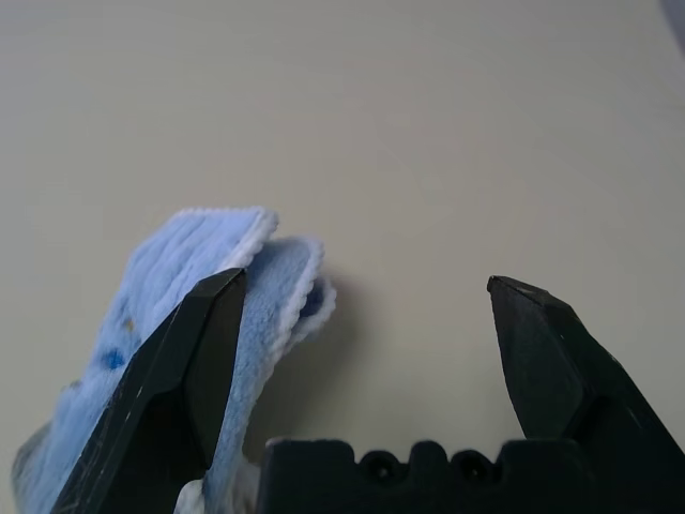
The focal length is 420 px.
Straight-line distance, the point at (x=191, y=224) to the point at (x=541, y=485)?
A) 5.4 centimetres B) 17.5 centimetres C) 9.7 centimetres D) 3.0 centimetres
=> B)
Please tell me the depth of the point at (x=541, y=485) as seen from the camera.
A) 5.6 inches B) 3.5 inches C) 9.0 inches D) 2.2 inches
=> D)
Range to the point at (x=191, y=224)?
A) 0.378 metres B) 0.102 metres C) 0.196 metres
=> C)
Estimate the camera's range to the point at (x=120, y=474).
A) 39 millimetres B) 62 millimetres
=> B)
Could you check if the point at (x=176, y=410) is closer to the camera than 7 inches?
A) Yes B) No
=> A)
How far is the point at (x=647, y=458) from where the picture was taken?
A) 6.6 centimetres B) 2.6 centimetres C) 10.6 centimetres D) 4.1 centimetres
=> A)
